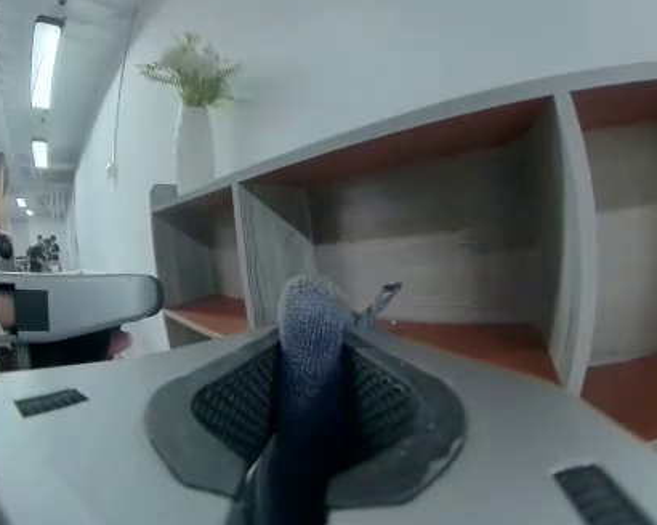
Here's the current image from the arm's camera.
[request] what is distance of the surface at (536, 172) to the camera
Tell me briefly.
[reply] The surface at (536, 172) sits about 18.9 cm away.
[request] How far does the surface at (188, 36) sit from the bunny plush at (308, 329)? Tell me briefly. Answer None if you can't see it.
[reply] None
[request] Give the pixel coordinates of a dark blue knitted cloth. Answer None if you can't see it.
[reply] (313, 333)
